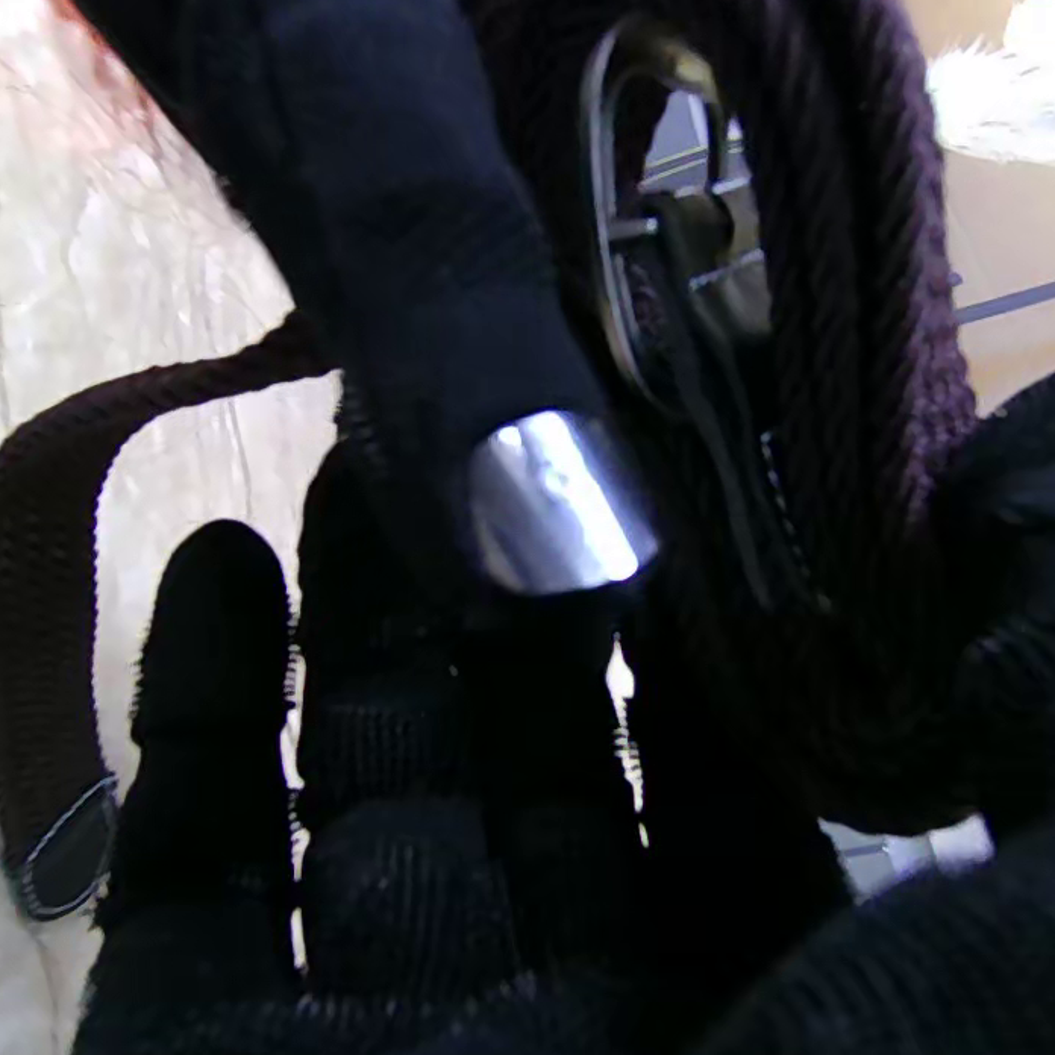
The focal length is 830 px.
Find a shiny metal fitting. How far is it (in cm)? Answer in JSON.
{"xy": [564, 534], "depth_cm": 6.6}
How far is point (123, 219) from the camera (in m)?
0.321
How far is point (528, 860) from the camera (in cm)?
9.5
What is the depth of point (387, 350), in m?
0.067
